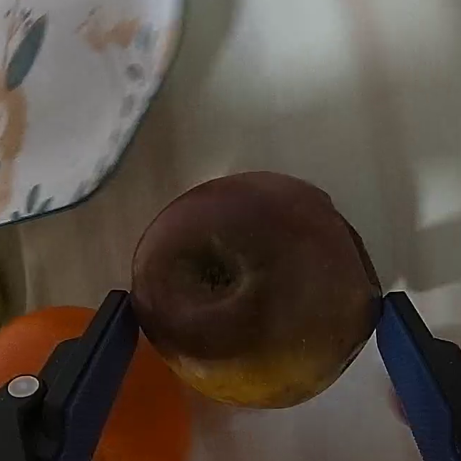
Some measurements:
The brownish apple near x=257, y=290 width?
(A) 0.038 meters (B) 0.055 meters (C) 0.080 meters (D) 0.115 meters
(B) 0.055 meters
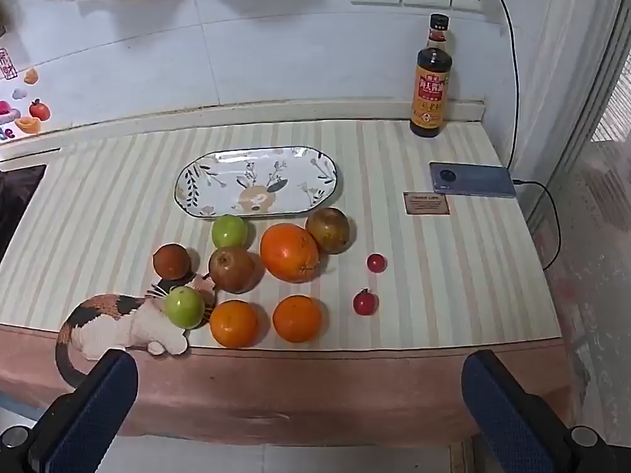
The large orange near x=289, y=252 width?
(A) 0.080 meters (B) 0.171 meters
(A) 0.080 meters
